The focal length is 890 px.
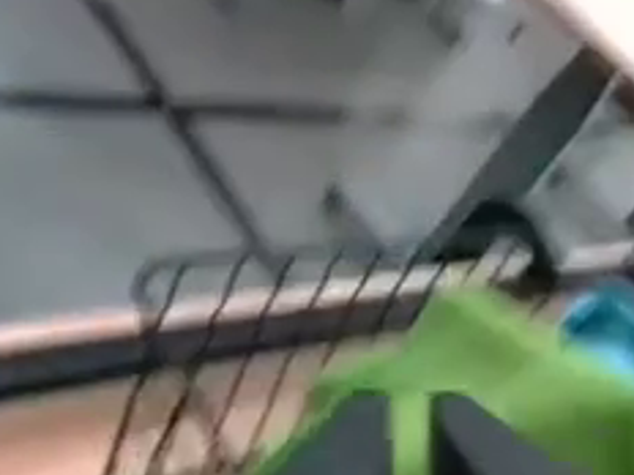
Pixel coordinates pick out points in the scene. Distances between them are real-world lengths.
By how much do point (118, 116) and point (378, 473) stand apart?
87.05 inches

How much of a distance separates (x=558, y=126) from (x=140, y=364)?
1.523m

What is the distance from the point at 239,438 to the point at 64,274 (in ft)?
4.380

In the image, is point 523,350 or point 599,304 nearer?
point 523,350

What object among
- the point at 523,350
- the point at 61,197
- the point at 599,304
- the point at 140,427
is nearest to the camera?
the point at 523,350

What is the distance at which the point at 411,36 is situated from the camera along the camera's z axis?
3.606 m

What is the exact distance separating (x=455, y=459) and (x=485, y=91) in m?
3.577

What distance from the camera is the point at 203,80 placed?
2.541 metres

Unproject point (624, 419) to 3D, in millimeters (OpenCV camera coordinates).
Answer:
(104, 62, 295)

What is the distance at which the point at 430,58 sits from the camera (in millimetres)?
3526

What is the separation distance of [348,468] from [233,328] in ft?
1.419

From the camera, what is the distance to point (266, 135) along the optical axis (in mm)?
2484

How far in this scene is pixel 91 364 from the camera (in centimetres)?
43.6

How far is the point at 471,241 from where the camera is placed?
0.773 metres

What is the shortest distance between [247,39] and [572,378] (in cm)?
265.7

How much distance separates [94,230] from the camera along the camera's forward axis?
6.089 feet

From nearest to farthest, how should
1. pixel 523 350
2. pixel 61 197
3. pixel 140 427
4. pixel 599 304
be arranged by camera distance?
pixel 523 350 < pixel 140 427 < pixel 599 304 < pixel 61 197

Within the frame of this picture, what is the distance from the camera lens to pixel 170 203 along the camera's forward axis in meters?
2.051

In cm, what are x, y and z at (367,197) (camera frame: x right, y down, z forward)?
(14.0, -10.7, 244.5)

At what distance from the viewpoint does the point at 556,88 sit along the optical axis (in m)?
1.817

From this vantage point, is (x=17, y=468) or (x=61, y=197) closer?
(x=17, y=468)

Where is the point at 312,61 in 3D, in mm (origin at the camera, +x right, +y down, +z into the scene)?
(-12, -585, 2987)
